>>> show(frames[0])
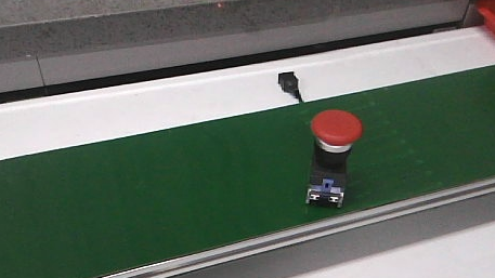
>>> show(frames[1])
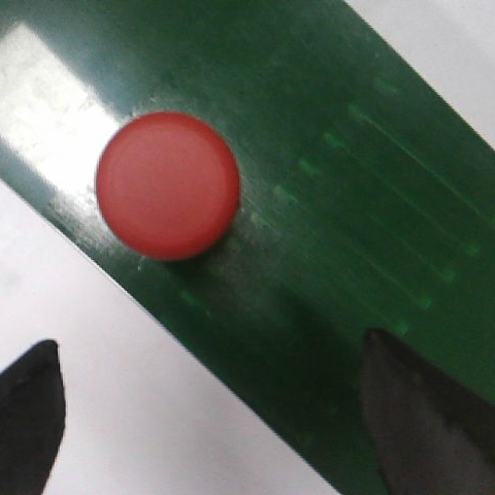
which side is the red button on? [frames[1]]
Left.
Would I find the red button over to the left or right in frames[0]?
Right.
